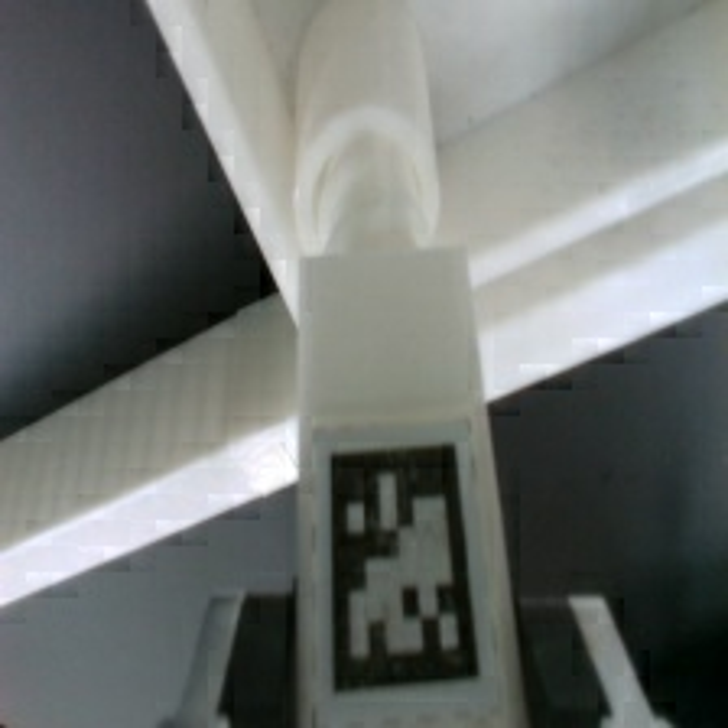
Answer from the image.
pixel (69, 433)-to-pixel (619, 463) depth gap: 5cm
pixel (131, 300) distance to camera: 18cm
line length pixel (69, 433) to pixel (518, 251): 17cm
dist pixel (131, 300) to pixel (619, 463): 21cm
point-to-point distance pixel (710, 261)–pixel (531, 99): 5cm
